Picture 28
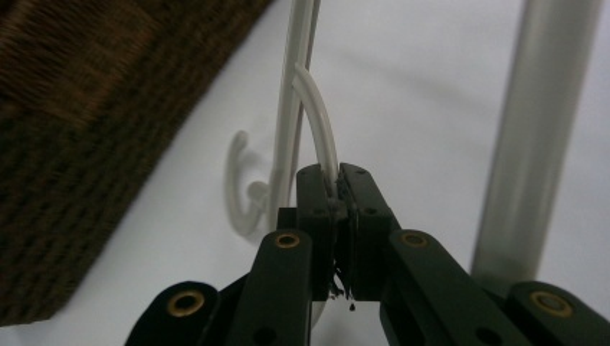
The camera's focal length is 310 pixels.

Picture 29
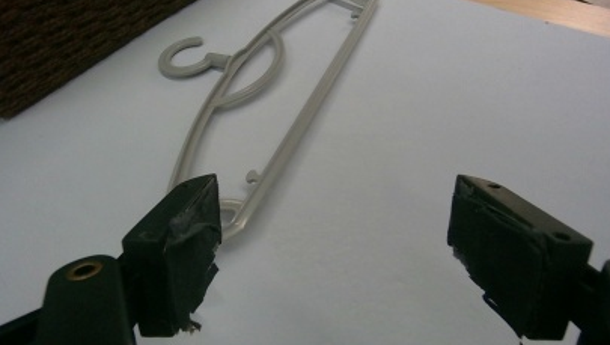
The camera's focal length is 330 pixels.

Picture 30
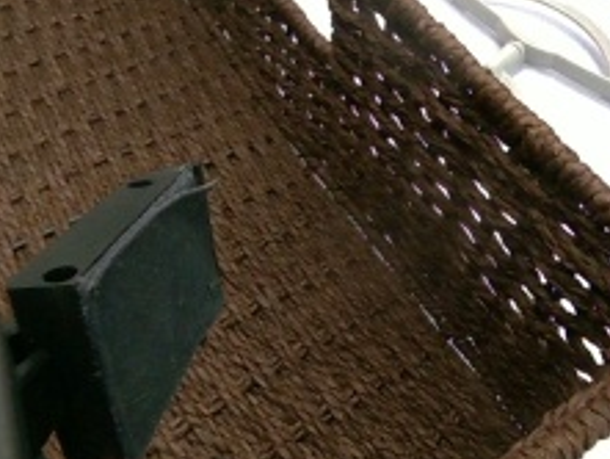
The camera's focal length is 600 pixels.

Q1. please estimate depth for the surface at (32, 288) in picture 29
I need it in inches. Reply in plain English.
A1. 8.4 inches.

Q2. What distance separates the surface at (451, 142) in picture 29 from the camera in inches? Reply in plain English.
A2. Roughly 10.2 inches from the viewpoint.

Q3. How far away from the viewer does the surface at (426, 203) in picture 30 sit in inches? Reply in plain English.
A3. The camera is 7.9 inches from the surface at (426, 203) in picture 30.

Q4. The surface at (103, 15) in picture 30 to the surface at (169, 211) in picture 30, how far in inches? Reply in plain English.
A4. It comes to 11.4 inches.

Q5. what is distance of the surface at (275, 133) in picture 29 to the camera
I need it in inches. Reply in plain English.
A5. 10.9 inches.

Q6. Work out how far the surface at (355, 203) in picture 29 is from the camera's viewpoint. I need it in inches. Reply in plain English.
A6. Close to 9.2 inches.

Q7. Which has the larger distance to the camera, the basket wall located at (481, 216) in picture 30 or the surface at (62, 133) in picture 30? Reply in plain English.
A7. The surface at (62, 133) in picture 30 is deeper.

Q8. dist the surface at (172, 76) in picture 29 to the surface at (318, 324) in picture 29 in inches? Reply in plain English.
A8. Estimated: 10.6 inches.

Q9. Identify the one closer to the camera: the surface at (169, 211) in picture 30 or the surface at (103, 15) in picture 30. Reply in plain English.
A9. That would be the surface at (169, 211) in picture 30.

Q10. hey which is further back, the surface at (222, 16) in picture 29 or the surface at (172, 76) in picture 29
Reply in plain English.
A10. The surface at (222, 16) in picture 29 is further away.

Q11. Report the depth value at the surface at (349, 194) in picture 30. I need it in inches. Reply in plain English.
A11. It's roughly 10.3 inches from the lens.

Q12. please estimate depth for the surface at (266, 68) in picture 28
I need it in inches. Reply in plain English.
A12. The camera is 9.3 inches from the surface at (266, 68) in picture 28.

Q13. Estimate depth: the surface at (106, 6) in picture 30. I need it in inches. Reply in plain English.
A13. I'd say 13.8 inches.

